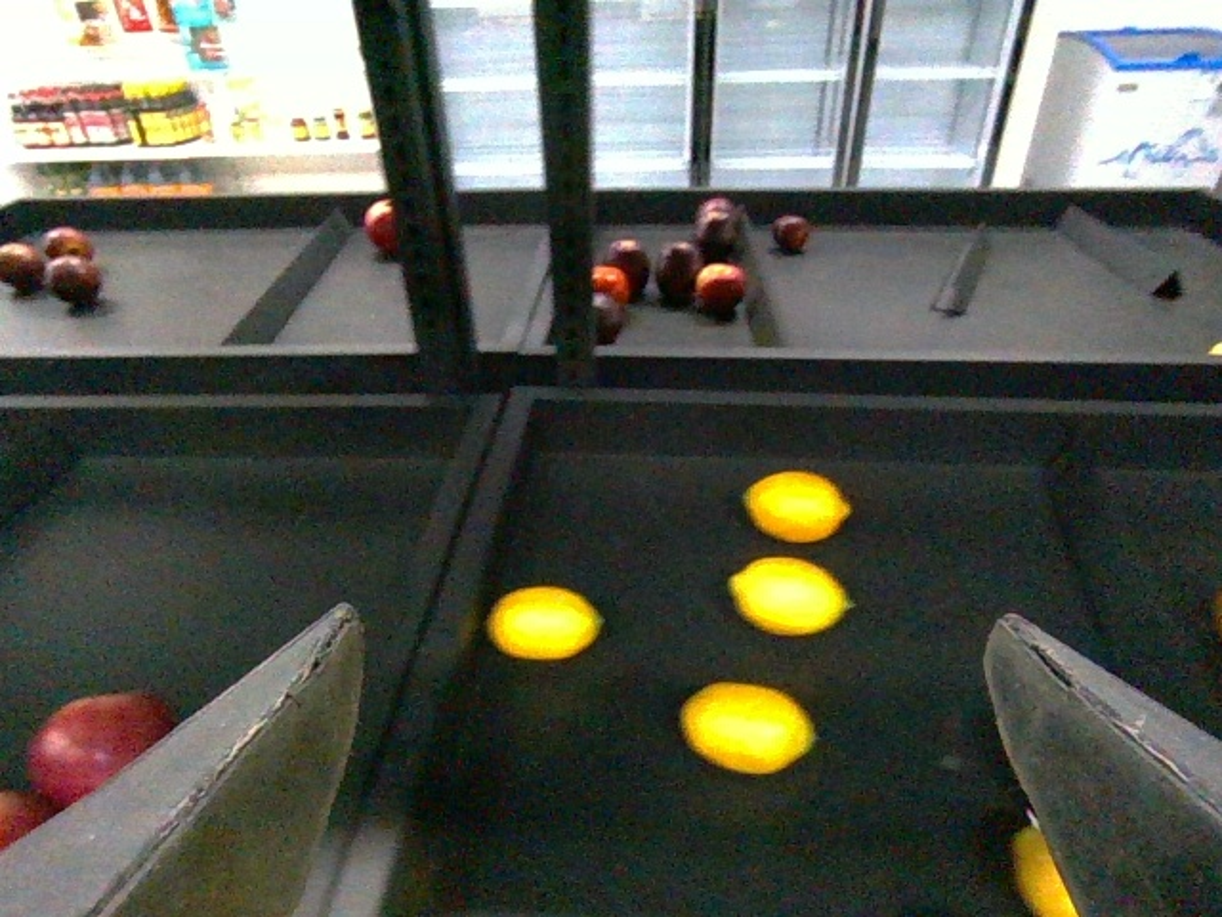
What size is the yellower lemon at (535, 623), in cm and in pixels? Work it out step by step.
Real size ≈ 9.1 cm
Opposite edges: (487, 623), (600, 623)
Size in pixels = 600 - 487 = 113 px
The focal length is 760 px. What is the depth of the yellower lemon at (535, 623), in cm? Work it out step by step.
Distance = focal length × real size / size in pixels = 760 × 9.1 / 113 = 61.2 cm
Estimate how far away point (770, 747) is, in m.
0.514
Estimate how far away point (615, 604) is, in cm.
66.3
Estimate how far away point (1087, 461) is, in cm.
77.9
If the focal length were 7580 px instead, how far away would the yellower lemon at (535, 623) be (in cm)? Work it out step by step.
Distance = focal length × real size / size in pixels = 7580 × 9.1 / 113 = 610.4 cm
